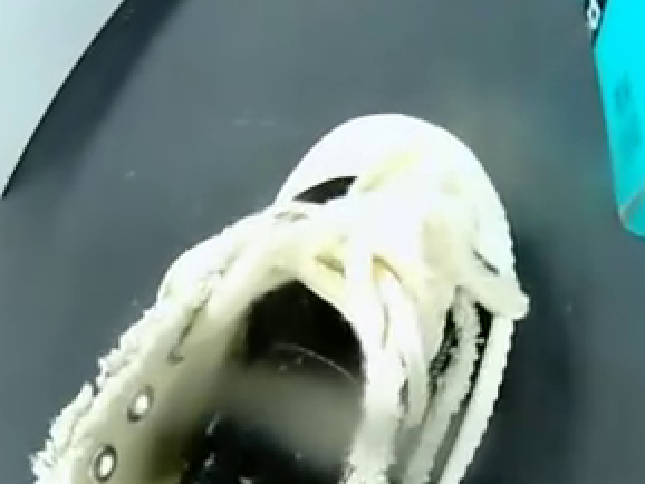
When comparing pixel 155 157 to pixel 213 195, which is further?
pixel 155 157

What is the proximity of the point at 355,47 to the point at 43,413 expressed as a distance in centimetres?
26.4

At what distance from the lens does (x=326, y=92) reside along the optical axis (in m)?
0.253

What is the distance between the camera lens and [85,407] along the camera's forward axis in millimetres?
94

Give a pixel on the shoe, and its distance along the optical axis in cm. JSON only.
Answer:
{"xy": [335, 335], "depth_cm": 11.6}

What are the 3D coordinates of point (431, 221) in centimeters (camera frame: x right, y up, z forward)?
(2.7, 0.5, 11.6)

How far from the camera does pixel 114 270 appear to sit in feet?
0.762

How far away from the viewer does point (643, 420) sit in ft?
0.477

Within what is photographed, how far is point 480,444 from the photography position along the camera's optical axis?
157mm

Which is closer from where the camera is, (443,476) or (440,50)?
(443,476)

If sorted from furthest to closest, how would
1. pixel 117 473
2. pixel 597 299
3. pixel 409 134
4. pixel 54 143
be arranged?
pixel 54 143 > pixel 597 299 > pixel 409 134 > pixel 117 473

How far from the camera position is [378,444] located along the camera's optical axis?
0.091m

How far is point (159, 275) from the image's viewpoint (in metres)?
0.223

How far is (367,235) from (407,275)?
1.4 centimetres

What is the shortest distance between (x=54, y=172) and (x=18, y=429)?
0.164 m

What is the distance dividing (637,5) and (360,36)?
0.158 meters

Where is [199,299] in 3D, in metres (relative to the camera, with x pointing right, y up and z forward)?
(-0.030, -0.013, 0.114)

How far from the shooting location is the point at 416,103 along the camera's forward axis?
0.776ft
